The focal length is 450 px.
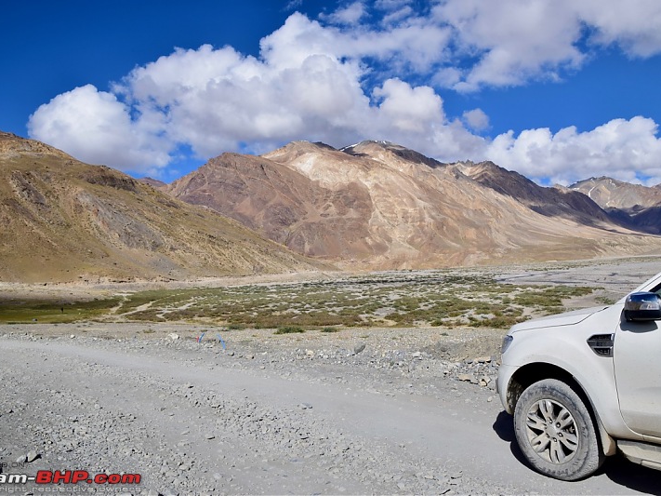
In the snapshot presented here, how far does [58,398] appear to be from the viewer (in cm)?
844

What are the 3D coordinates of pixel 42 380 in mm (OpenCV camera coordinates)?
(-6278, 2891, 10017)

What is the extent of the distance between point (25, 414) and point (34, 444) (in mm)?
1568

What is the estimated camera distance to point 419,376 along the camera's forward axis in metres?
10.3

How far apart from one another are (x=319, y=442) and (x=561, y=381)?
336 centimetres

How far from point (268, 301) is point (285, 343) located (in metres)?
31.2

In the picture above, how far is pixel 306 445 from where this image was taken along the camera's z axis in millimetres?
6441

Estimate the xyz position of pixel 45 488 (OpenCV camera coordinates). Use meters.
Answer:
(-3.10, 2.62, 4.99)

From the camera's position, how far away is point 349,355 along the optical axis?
1333 centimetres

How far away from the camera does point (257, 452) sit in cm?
620

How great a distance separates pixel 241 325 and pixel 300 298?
897 inches

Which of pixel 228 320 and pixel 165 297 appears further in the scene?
pixel 165 297

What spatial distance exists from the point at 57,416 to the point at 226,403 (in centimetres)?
267

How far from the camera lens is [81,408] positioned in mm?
7891

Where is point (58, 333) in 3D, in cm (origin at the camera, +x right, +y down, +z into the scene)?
(-1527, 483, 2577)

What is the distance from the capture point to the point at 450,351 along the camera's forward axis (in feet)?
47.2

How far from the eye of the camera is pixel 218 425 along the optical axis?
721 cm

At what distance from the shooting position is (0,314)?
4467 cm

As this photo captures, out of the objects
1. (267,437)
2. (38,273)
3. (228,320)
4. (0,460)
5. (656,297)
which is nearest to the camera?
(656,297)

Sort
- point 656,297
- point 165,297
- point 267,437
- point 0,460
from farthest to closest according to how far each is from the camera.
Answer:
1. point 165,297
2. point 267,437
3. point 0,460
4. point 656,297

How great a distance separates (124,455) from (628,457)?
5.98 metres

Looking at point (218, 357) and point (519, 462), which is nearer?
point (519, 462)
